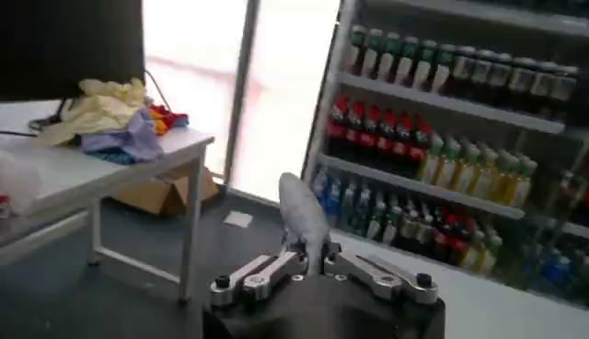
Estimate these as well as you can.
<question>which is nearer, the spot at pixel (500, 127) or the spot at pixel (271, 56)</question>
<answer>the spot at pixel (500, 127)</answer>
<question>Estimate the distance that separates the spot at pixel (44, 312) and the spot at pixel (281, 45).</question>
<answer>~174 centimeters</answer>
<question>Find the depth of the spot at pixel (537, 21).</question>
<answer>~110 centimeters</answer>
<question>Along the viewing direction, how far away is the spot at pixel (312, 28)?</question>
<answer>~182 centimeters</answer>
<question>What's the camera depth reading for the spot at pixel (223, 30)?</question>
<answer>~196 centimeters</answer>
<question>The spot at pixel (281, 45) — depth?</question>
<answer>~189 centimeters</answer>
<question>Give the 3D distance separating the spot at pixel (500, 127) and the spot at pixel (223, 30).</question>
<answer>~170 centimeters</answer>
